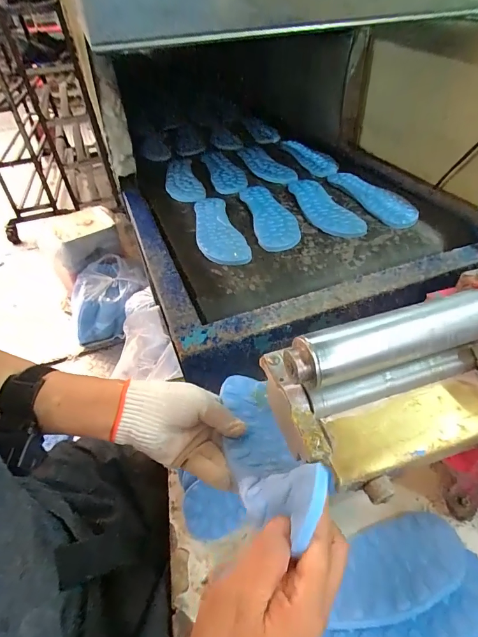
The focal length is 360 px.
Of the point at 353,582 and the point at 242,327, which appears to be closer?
the point at 353,582

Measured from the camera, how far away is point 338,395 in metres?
0.281

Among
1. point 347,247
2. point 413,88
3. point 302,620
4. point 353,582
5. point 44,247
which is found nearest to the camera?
point 302,620

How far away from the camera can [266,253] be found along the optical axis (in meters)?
0.615

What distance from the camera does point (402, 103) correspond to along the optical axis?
2.763ft

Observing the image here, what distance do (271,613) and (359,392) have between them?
6.22 inches

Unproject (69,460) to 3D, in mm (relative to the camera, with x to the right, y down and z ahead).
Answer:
(-222, 186, 470)

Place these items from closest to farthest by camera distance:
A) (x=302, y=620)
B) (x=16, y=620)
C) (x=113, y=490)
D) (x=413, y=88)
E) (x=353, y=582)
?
(x=302, y=620) < (x=16, y=620) < (x=353, y=582) < (x=113, y=490) < (x=413, y=88)

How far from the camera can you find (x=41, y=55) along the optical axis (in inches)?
63.68

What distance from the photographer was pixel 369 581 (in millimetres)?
340

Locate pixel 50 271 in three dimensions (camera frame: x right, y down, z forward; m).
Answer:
(-1.095, -0.276, 2.082)

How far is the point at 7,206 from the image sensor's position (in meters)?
2.050

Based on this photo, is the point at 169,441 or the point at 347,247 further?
the point at 347,247

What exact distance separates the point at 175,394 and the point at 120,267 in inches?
49.07

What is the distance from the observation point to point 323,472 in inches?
9.26

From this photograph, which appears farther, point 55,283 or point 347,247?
point 55,283

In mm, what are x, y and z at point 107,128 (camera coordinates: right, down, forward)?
(-265, -383, 721)

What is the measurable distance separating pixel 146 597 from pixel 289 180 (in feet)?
2.523

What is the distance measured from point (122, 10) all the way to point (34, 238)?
75.77 inches

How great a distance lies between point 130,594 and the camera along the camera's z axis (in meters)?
0.362

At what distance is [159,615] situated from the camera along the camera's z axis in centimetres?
36.3

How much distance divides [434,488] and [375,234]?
1.367 ft

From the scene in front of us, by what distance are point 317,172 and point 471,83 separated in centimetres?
33.4
